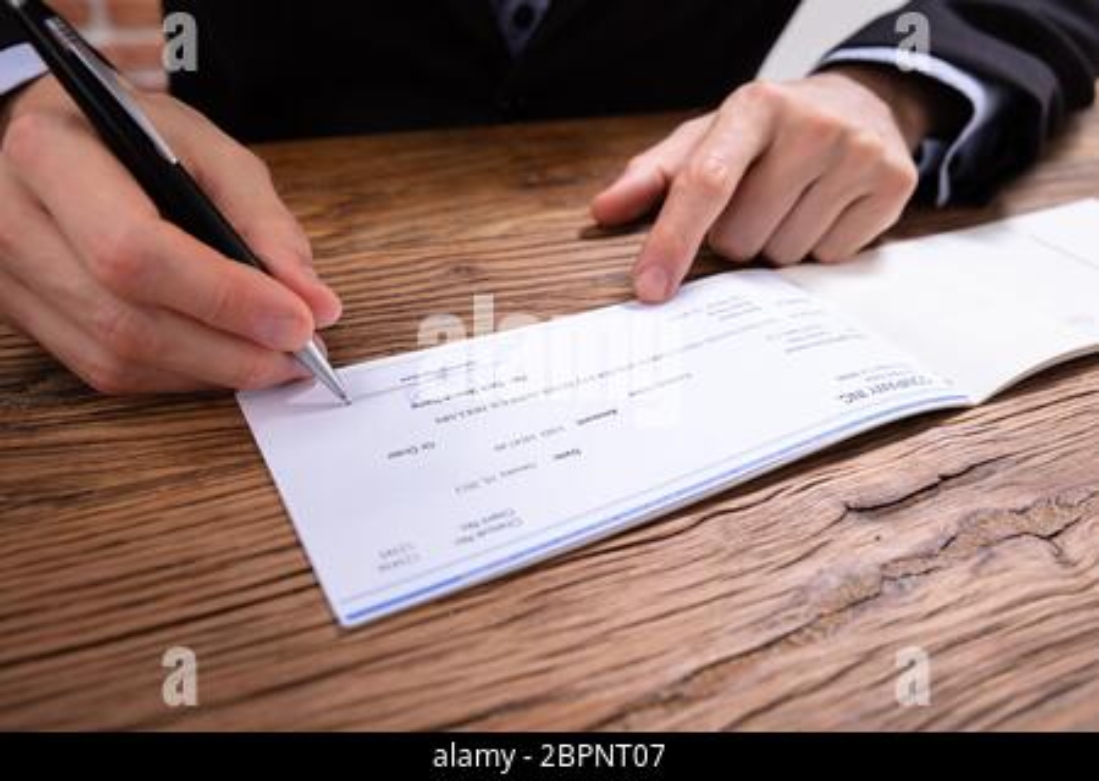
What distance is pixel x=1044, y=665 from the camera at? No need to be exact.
about 0.23 m
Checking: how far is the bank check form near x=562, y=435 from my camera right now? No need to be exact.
about 0.27 m
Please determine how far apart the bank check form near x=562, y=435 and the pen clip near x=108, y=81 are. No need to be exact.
about 0.13 m
